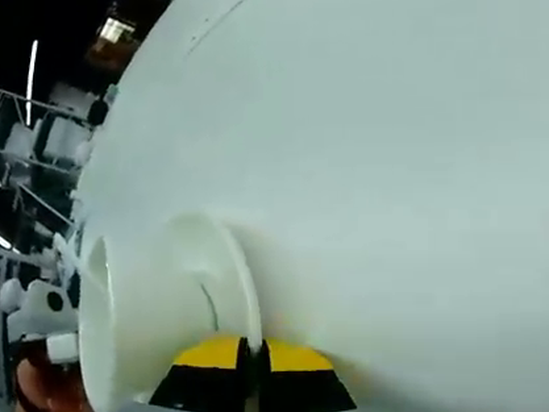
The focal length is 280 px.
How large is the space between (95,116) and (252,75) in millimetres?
1241

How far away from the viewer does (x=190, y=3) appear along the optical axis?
487 millimetres

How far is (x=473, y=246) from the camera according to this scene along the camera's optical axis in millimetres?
78

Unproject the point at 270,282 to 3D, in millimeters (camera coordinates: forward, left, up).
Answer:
(138, 2, -39)

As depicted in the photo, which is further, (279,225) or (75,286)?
(75,286)

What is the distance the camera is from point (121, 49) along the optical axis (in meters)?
4.075

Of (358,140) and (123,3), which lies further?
(123,3)

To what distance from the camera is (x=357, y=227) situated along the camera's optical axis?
0.113 metres

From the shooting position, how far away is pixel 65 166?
2.014m

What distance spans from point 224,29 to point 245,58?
0.103 metres

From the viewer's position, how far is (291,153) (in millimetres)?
151

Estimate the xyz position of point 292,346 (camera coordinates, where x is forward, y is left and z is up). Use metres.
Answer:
(0.105, -0.009, -0.058)

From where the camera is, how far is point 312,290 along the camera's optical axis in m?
0.121

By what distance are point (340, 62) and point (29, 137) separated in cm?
304.3

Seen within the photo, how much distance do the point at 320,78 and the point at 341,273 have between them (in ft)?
0.352

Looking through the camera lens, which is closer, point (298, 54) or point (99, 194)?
point (298, 54)

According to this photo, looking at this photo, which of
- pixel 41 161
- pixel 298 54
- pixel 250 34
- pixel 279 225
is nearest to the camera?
pixel 279 225

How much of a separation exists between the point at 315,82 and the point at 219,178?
95 millimetres

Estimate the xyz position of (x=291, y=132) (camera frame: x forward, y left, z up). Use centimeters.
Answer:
(15.5, -1.0, 4.2)

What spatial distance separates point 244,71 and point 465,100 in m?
0.176

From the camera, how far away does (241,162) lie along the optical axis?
181 mm

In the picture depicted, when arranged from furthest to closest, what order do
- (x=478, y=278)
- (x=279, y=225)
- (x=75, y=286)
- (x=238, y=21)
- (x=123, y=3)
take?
(x=123, y=3), (x=75, y=286), (x=238, y=21), (x=279, y=225), (x=478, y=278)

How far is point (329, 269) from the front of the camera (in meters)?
0.118
